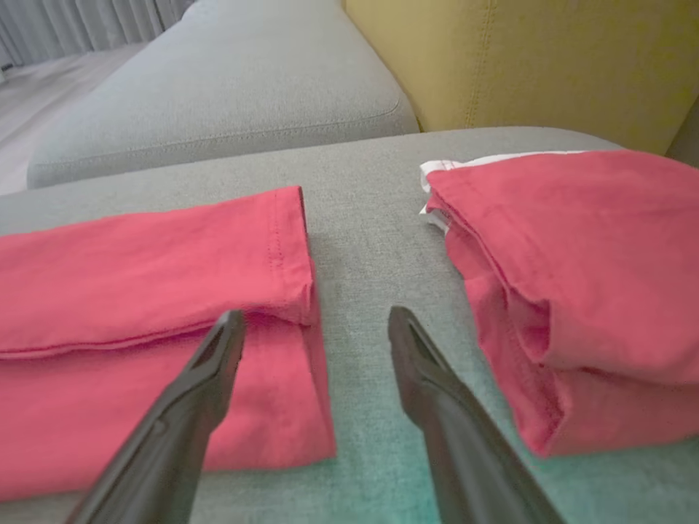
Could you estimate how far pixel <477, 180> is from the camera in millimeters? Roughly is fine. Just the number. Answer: 178
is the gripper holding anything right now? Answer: No, the fingers are open with nothing held between them.
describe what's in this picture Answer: A gripper's two dark fingers reach over a grey upholstered surface where two red cloth items lie folded, with a grey cushion and a yellow upholstered piece behind.
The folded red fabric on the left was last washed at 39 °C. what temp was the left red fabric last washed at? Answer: 39 °C
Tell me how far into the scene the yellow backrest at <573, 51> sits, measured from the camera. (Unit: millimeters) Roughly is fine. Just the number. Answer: 392
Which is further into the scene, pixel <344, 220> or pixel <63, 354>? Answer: pixel <344, 220>
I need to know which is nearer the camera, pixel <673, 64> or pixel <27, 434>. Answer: pixel <27, 434>
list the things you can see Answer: Two folded red cloth items, one with a bit of white fabric, a grey cushioned seat, a yellow upholstered piece, a grey curtain and the gripper's two fingers.
